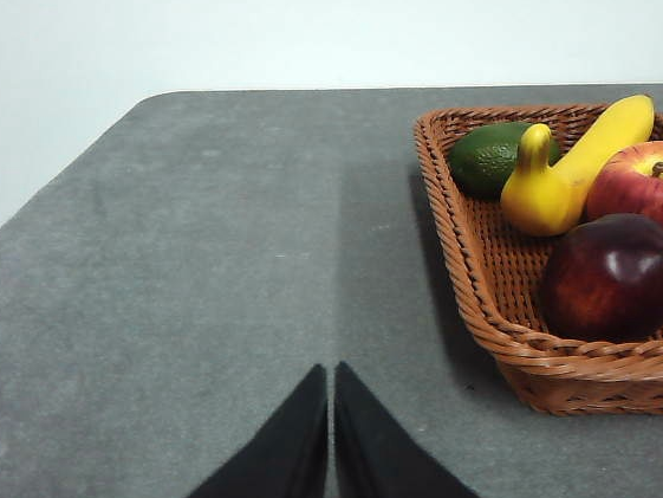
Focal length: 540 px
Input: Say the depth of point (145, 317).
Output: 32.3 centimetres
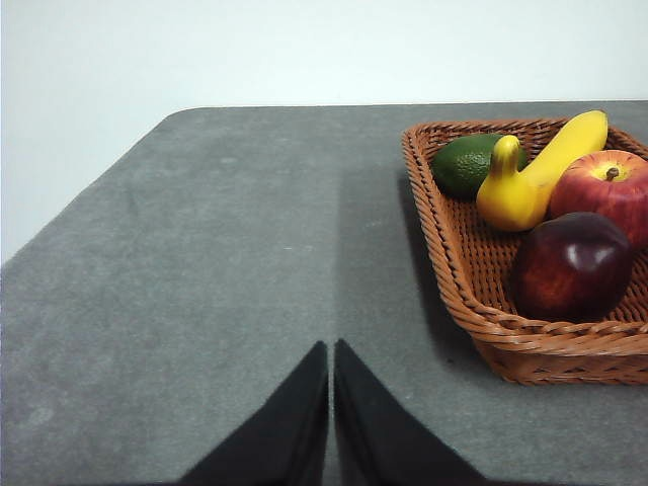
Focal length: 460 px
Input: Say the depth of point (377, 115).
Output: 67.1 centimetres
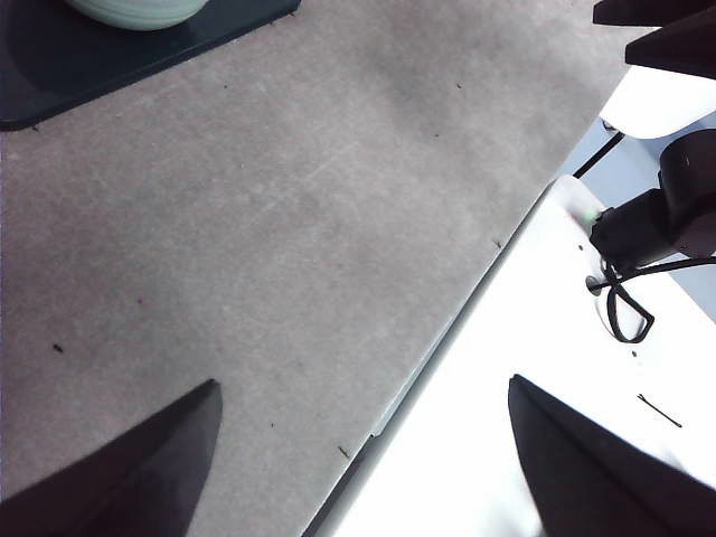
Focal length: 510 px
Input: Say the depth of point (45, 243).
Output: 25.6 centimetres
